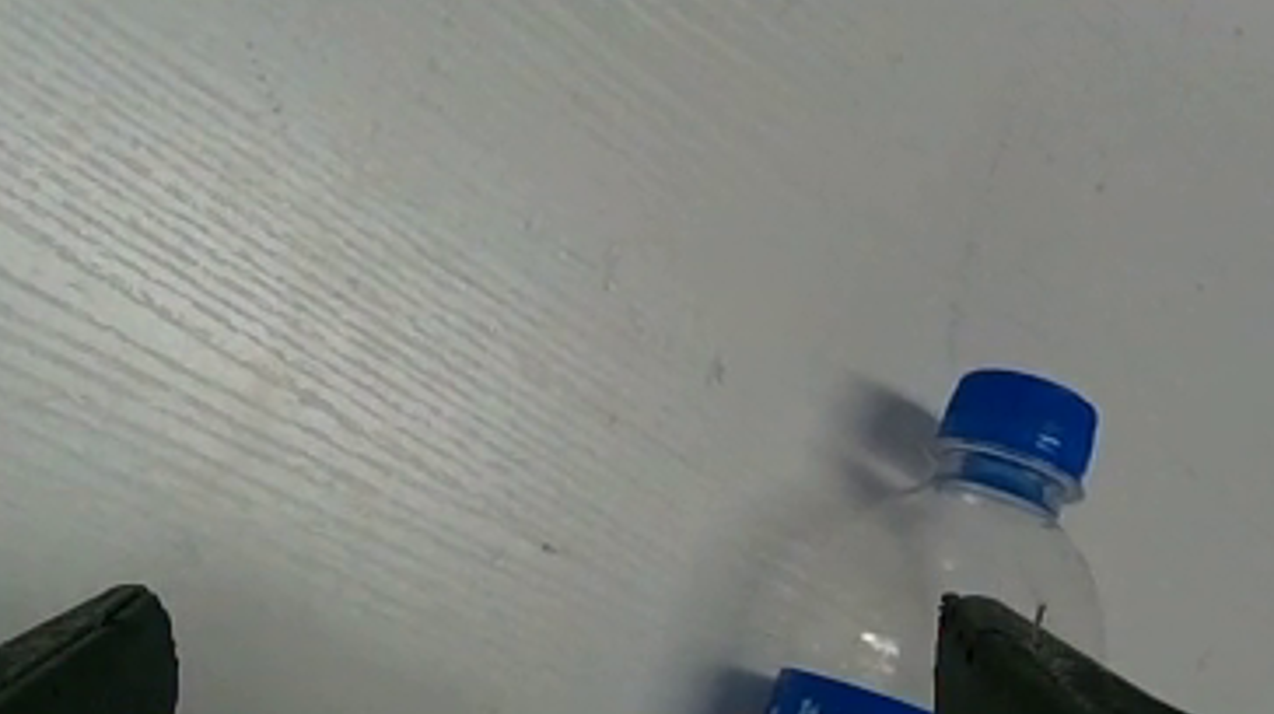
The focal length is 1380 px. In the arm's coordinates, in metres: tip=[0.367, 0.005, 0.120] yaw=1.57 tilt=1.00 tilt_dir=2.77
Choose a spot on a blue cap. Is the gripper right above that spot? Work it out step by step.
Blue cap: pixel (1023, 414)
Going straight down, the gripper lands at: (269, 576)
Error right in the picture ≈ 0.134 m
Error up in the picture ≈ 0.031 m
Picture right, in the arm's axes = (cos(yaw), sin(yaw)) = (cos(1.57), sin(1.57)) = (0.001, 1.000)
Picture up, in the arm's axes = (-sin(yaw), cos(yaw)) = (-1.000, 0.001)
Move = error right × picture right + error up × picture up = 0.134 × (0.001, 1.000) + 0.031 × (-1.000, 0.001) = (-0.031, 0.134) m
Target = tip + move = (0.367, 0.005) + (-0.031, 0.134) = (0.336, 0.139) m
Distance to move = √((-0.031)² + 0.134²) = 0.138 m
Lined up (within 0.02 m)? 0.138 ≥ 0.02, so no
